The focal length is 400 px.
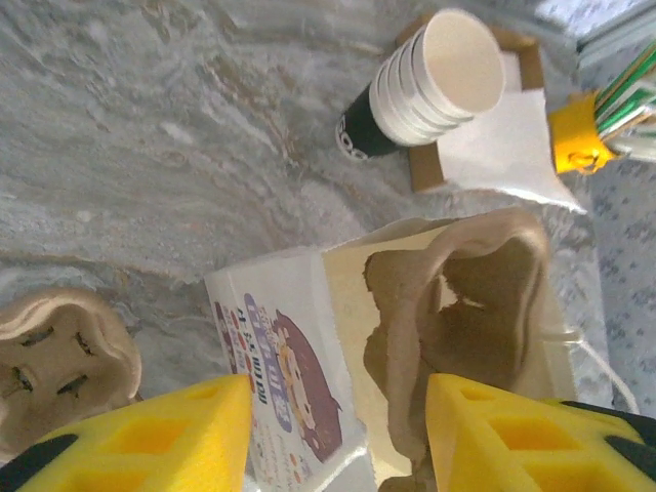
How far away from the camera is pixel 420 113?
1.104ft

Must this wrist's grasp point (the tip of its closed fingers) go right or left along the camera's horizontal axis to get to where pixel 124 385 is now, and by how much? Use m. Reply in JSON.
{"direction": "left", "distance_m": 0.157}

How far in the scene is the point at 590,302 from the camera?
658mm

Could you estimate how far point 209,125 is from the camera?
403mm

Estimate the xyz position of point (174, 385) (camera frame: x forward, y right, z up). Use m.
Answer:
(0.364, -0.144, -0.127)

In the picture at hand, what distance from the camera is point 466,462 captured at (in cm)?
6.7

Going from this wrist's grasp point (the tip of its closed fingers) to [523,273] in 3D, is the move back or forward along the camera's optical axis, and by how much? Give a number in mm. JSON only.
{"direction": "forward", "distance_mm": 97}

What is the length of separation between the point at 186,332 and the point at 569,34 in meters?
0.824

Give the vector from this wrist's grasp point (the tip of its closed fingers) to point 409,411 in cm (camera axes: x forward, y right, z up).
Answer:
(5.7, 2.7, -2.6)

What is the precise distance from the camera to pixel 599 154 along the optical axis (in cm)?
53.0

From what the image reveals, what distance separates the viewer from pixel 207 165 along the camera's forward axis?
398 mm

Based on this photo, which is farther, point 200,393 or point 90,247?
point 90,247

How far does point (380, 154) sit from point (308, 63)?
0.458 ft

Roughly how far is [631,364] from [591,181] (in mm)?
342

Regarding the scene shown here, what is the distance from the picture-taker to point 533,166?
1.808 ft

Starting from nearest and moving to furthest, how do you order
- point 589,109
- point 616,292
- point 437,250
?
point 437,250, point 589,109, point 616,292

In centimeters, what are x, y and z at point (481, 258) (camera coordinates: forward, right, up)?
(19.8, 7.3, -0.6)

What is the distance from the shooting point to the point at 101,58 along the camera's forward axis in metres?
0.364

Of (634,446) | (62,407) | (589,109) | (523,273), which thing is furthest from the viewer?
(589,109)

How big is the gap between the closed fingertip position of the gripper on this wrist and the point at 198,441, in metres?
0.038

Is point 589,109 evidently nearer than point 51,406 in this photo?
No

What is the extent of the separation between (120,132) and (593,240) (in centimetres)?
71.9

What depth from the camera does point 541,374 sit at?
0.664ft

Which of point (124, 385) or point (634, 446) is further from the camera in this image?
point (124, 385)

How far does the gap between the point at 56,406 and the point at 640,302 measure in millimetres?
844

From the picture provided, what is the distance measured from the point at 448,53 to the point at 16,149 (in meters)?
0.370

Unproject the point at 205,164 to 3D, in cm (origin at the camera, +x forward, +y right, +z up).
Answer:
(39.7, -12.6, 8.1)
